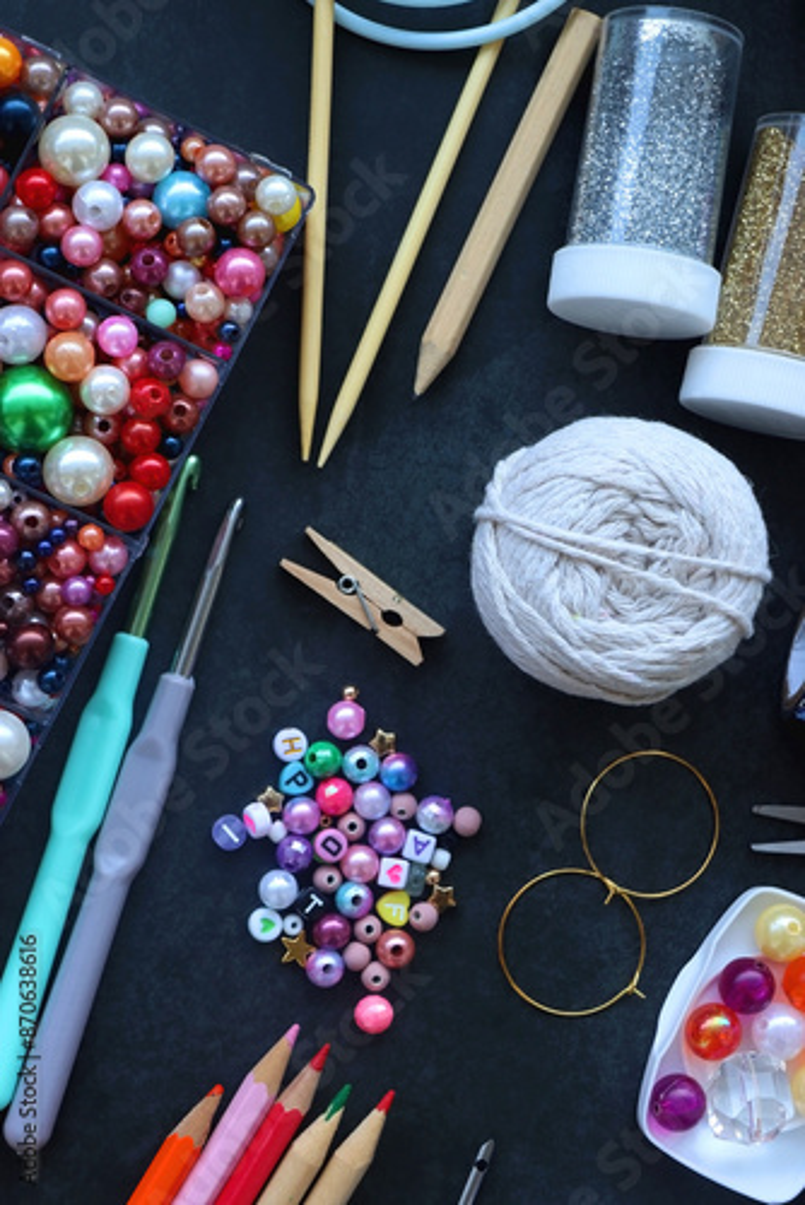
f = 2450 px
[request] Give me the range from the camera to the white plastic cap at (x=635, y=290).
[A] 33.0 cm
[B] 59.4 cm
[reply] B
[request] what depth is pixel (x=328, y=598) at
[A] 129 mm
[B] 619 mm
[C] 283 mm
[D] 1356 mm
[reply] B
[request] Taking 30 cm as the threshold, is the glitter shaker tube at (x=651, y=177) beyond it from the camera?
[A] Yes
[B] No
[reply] A
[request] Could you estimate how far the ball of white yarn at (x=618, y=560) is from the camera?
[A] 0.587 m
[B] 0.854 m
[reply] A
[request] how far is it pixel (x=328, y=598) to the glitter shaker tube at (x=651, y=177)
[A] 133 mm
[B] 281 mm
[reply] A
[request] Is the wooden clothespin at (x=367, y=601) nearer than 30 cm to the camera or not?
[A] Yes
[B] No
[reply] B
